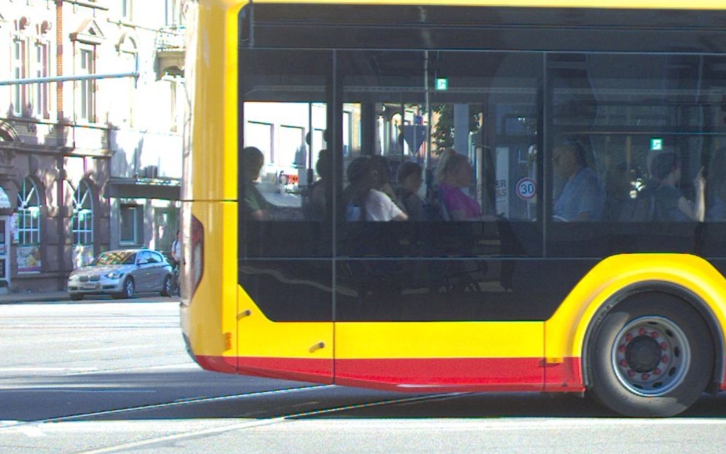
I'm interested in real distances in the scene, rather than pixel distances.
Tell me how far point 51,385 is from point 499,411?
14.6 ft

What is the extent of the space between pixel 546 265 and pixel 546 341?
559 mm

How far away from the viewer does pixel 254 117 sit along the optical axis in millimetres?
16580

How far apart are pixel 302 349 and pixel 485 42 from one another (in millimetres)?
2568

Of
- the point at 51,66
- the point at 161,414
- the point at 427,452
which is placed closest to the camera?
the point at 427,452

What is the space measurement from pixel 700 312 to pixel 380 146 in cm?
265

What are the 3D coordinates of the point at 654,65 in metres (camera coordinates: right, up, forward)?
(2.12, 1.17, 17.10)

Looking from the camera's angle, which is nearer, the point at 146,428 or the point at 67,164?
the point at 146,428

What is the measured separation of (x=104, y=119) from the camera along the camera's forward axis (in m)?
74.8

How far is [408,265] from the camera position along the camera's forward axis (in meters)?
17.0

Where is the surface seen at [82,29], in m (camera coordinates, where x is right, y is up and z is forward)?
(-8.77, 6.10, 74.06)

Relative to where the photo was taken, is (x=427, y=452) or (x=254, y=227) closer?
(x=427, y=452)

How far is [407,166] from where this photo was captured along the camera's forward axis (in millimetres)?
17605

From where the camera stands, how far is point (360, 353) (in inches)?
667

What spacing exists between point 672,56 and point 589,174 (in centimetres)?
132

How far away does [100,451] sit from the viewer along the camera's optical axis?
14.6 metres

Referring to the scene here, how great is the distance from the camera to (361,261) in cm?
1694

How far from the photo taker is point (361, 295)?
16.9 m

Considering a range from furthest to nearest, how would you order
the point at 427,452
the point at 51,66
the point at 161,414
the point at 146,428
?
1. the point at 51,66
2. the point at 161,414
3. the point at 146,428
4. the point at 427,452

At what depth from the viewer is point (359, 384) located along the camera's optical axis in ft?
55.6

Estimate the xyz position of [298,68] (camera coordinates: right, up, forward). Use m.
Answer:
(-0.46, 1.12, 16.84)

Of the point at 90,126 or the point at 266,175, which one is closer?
the point at 266,175

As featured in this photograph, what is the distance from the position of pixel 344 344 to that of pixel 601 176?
134 inches
